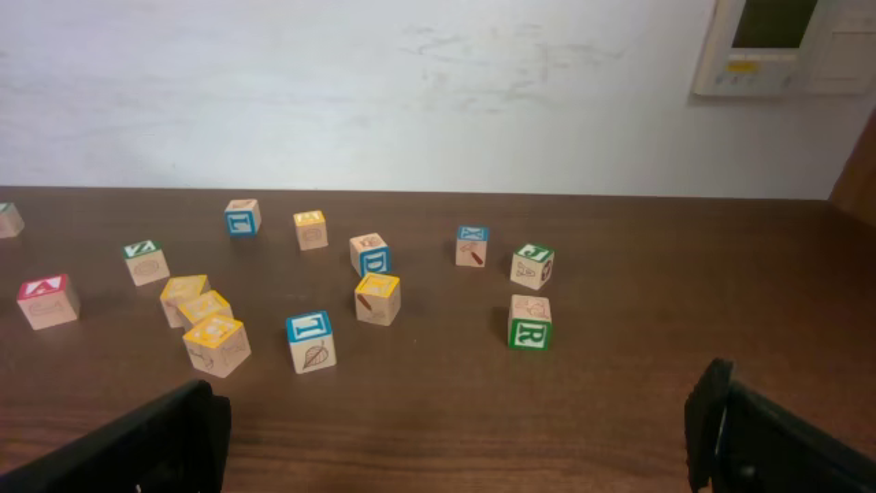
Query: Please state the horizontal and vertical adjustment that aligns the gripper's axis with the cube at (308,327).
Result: It's 93 mm left and 118 mm down.
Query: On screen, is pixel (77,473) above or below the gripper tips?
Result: In the photo, pixel (77,473) is below the gripper tips.
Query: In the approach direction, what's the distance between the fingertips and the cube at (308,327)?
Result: The cube at (308,327) is 197 mm ahead.
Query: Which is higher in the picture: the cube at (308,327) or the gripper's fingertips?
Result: In the picture, the cube at (308,327) appears higher than the gripper's fingertips.
